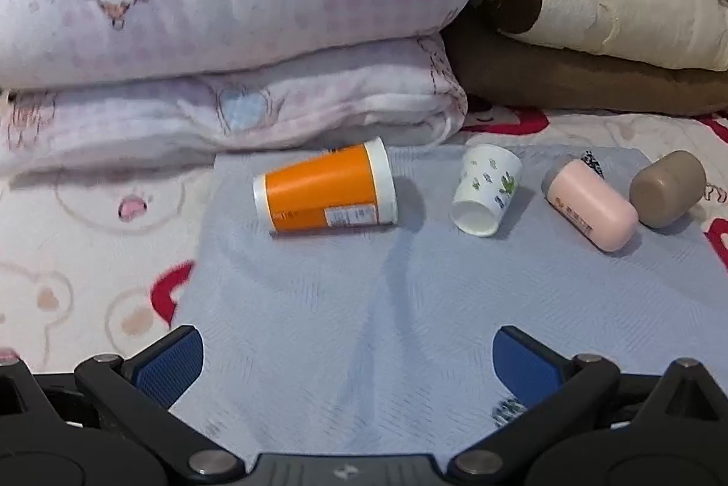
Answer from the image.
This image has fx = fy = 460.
<question>Please tell me how long the white cup at (491, 171) is. (in centimetres) Tell me briefly.</question>
<answer>It comes to about 9.9 cm.</answer>
<question>Find the true width of the orange paper cup at (345, 187). (in centimetres) Tell me briefly.</question>
<answer>7.1 cm or so.</answer>
<question>How big is the orange paper cup at (345, 187) along its longest side in centimetres? Tell me briefly.</question>
<answer>Looks like 13.6 cm.</answer>
<question>I'm trying to figure out if the light blue cloth or the white cup at (491, 171) is closer to the camera. Which? Tell me briefly.</question>
<answer>That's the light blue cloth.</answer>
